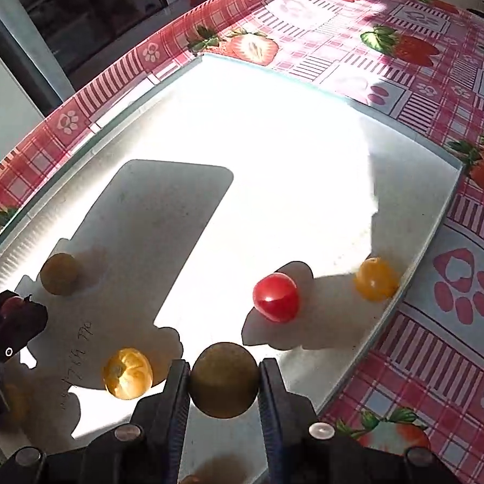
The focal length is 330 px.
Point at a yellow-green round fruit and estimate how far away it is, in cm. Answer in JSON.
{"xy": [225, 380], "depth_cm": 10.6}
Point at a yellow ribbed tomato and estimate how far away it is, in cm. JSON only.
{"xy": [128, 372], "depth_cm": 14.5}
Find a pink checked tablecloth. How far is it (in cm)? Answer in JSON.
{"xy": [474, 96], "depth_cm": 20.0}
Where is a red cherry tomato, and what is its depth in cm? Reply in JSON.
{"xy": [275, 297], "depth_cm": 14.9}
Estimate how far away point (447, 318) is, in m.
0.147
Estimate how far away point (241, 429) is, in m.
0.148
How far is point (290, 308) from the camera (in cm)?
15.1
